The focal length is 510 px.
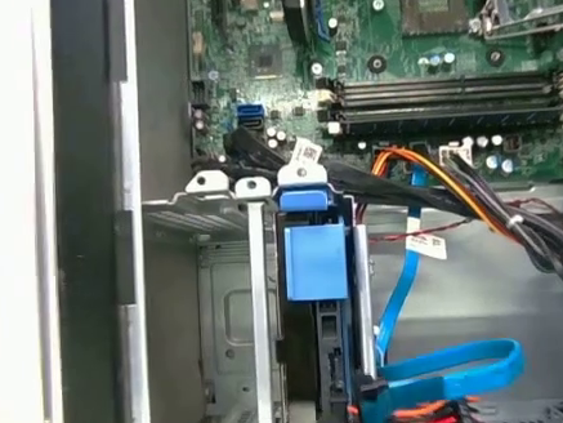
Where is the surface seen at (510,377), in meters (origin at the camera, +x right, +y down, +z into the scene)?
(0.083, 0.060, 0.175)

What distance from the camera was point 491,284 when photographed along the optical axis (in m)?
0.32

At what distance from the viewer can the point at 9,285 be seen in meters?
0.36

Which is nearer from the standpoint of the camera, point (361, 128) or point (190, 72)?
point (361, 128)

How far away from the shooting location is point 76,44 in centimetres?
17.9

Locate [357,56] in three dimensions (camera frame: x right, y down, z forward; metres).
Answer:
(0.049, -0.099, 0.329)

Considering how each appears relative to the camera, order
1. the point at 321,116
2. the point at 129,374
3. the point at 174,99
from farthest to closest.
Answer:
1. the point at 321,116
2. the point at 174,99
3. the point at 129,374

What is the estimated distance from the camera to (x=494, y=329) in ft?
1.04

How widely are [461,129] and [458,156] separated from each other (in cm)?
3.1

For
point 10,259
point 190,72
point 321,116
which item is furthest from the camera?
point 10,259

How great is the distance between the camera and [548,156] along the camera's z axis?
1.017 feet

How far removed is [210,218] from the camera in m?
0.26

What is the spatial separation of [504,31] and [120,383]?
11.75 inches

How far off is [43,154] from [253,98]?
0.15m

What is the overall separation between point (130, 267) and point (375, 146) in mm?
188

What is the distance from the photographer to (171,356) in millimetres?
264

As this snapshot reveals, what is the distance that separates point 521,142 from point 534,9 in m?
0.08

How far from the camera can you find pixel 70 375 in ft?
0.55

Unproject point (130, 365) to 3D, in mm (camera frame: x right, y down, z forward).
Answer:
(-50, 52, 172)

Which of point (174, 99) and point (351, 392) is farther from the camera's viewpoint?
point (174, 99)

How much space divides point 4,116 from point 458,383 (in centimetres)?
34.5

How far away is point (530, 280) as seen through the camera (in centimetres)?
31.9
